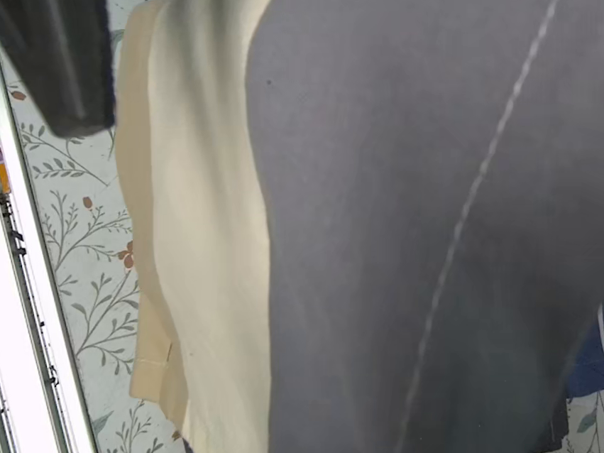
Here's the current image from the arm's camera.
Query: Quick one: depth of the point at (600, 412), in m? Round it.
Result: Estimated at 0.53 m.
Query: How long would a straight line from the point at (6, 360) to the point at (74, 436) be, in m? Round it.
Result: About 0.07 m, straight-line.
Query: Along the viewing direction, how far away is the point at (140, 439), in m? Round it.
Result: 0.42 m or so.
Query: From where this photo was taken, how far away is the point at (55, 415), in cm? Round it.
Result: About 41 cm.
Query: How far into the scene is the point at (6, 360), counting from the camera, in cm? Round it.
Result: About 41 cm.
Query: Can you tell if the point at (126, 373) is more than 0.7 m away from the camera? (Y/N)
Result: N
